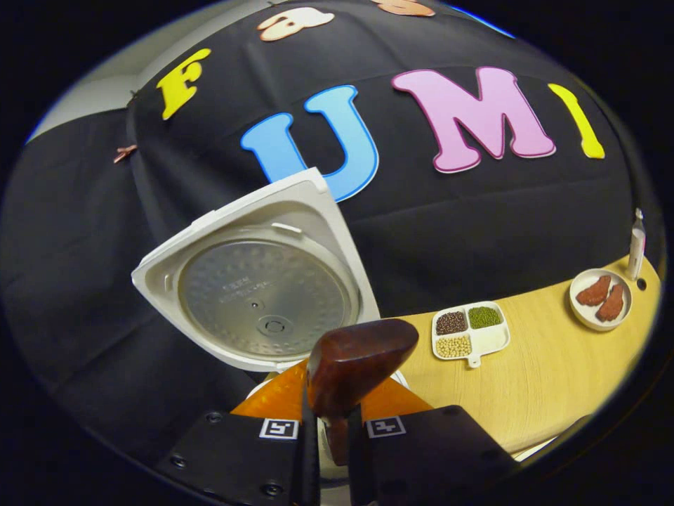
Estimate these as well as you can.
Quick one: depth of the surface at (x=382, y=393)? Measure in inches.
about 3.5 in
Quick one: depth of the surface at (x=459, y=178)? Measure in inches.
about 16.6 in
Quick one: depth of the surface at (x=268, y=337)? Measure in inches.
about 9.0 in
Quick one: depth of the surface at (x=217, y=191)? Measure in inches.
about 22.1 in
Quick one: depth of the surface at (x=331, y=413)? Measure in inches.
about 2.9 in
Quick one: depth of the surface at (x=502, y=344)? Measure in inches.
about 12.1 in
